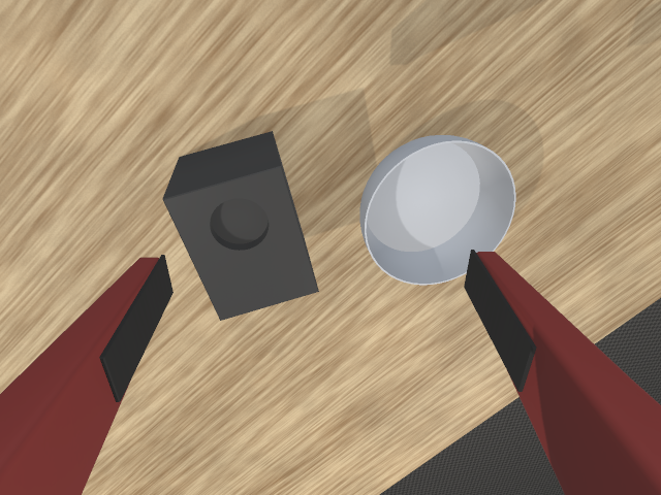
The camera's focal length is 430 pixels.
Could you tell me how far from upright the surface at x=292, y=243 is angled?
Roughly 90 degrees.

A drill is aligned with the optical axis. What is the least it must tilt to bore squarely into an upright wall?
Roughly 59 degrees.

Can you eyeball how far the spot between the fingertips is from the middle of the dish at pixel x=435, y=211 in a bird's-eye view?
Roughly 0.092 m.

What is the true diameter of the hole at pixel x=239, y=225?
Roughly 0.026 m.

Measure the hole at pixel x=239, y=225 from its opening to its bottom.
Roughly 0.006 m.

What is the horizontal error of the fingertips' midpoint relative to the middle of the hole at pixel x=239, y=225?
Roughly 0.031 m.

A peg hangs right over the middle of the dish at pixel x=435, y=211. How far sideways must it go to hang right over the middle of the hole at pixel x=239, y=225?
Roughly 0.111 m.

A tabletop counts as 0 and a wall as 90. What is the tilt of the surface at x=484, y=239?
Roughly 84 degrees.

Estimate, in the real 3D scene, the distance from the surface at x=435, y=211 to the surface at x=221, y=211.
Roughly 0.138 m.

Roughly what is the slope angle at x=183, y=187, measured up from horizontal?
Roughly 90 degrees.

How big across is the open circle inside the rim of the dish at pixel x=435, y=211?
Roughly 0.087 m.

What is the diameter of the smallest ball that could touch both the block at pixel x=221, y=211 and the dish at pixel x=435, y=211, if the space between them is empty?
Roughly 0.033 m.

